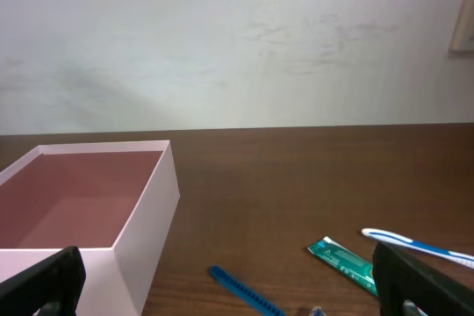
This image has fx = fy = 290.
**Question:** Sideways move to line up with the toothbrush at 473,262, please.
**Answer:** 24.6 cm right

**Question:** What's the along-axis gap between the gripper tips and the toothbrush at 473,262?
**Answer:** 13.8 cm

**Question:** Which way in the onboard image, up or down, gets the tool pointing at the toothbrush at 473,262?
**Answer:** down

